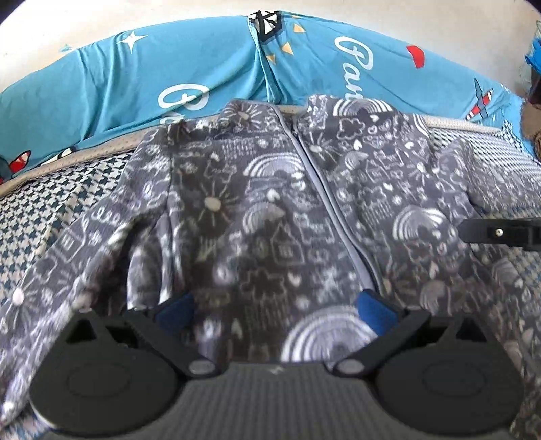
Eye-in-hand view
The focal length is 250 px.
> Guess how far the dark grey zip-up fleece jacket at (277, 216) is from the lens. Tell me briefly.
Estimated at 0.198 m.
> Nearer to camera: the spot at (289, 342), or the bright blue padded bumper at (203, 74)? Tell me briefly.
The spot at (289, 342).
> Does the spot at (249, 169) or the spot at (329, 282) sit farther from the camera? Tell me briefly.
Probably the spot at (249, 169).
> Which is the closer of the two, the spot at (289, 68) or the spot at (119, 287)? Answer in a sentence.
That would be the spot at (119, 287).
> how far away is the spot at (288, 114) from the camera in this shot
Tell me briefly.
Depth: 0.328 m.
> how far is the bright blue padded bumper at (203, 74) from the spot at (289, 342) in real life
Tell me briefly.
Around 0.349 m.
> dist the dark grey zip-up fleece jacket at (277, 216) to the spot at (289, 68)? Answer in a sentence.
I'd say 0.267 m.
> How long would a straight line from the spot at (249, 169) to the spot at (329, 282) be? Answer in a sentence.
I'd say 0.131 m.
